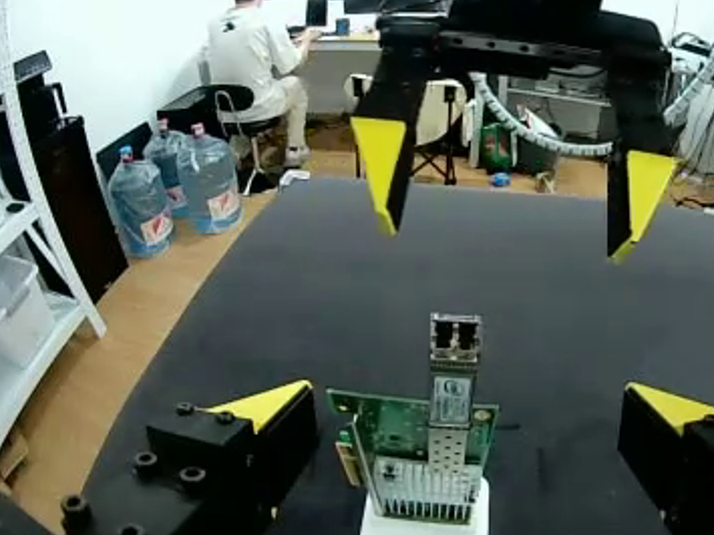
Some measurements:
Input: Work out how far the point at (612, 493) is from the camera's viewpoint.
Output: 0.7 feet.
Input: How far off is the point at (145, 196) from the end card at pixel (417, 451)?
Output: 6.0 feet.
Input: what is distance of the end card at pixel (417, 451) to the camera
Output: 0.6 feet.
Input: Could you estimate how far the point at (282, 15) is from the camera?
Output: 8.3 feet.
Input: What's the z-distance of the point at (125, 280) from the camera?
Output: 5.6 feet.
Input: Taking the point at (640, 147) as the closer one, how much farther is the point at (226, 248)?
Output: 5.6 feet.
